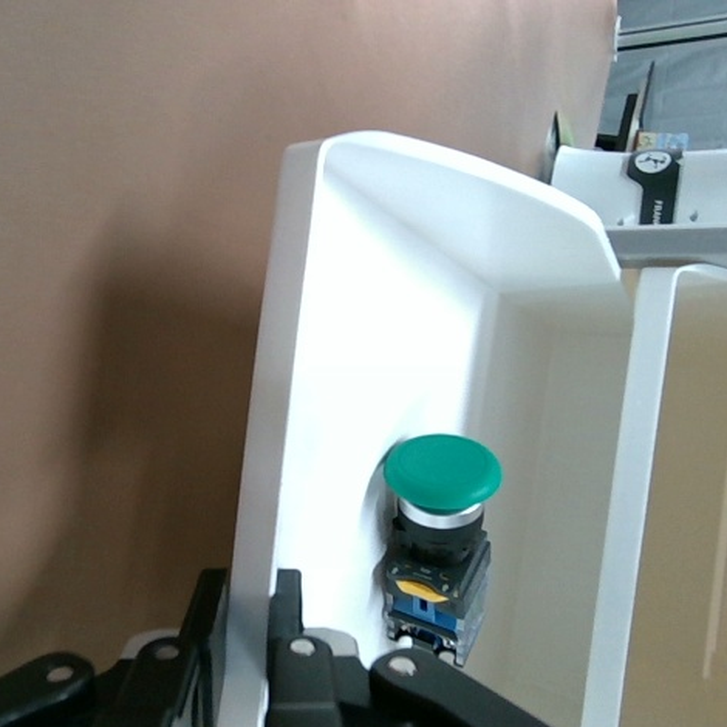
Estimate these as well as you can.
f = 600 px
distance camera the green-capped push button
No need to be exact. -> 22 cm
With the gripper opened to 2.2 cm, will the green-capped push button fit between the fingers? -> Nope
